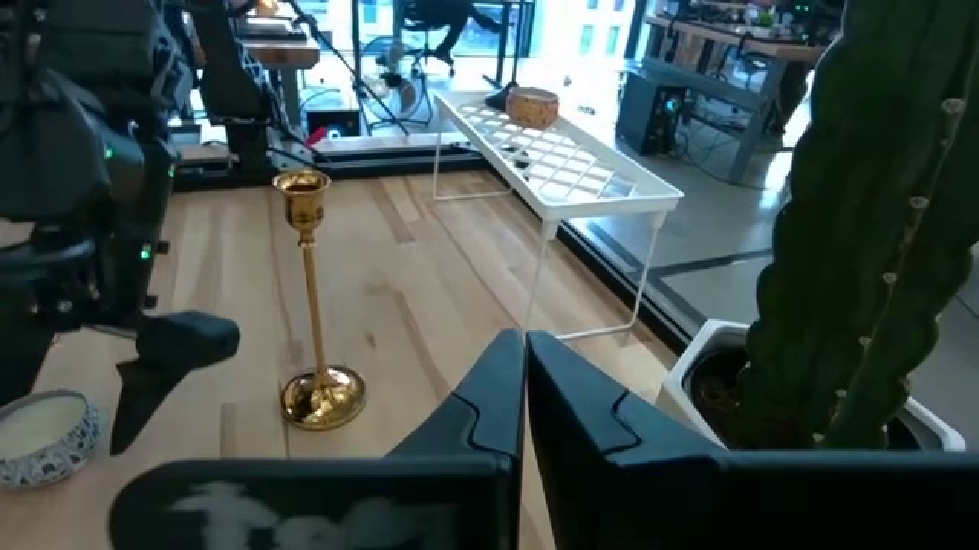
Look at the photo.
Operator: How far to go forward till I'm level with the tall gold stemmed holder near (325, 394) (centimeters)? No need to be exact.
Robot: 23 centimeters
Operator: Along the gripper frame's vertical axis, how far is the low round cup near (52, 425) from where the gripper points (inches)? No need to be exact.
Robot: down: 6 inches
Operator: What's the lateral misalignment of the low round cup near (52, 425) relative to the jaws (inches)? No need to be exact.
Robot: left: 12 inches
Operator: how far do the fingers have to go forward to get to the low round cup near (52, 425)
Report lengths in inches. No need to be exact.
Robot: 7 inches
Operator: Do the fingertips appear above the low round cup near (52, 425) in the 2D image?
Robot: yes
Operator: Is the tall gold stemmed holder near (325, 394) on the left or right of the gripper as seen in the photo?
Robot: left
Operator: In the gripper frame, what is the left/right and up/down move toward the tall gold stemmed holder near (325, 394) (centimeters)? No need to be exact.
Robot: left: 14 centimeters / down: 17 centimeters
